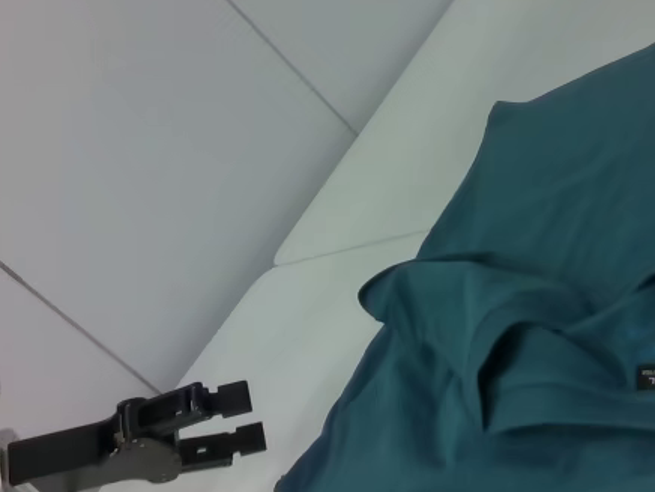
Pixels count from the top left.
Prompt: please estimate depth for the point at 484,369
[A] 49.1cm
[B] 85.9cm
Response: A

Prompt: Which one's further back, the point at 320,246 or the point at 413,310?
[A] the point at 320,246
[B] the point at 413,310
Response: A

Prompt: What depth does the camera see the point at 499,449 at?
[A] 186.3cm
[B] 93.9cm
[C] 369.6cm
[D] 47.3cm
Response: D

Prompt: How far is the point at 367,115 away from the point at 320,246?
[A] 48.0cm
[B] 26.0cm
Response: B

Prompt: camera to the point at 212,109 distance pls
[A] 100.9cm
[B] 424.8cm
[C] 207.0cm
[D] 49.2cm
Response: A

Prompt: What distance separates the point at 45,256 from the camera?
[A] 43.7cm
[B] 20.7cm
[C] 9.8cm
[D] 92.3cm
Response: D

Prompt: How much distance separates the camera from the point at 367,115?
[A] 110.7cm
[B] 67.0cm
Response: A

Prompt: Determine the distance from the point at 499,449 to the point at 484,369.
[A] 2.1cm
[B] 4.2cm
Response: B

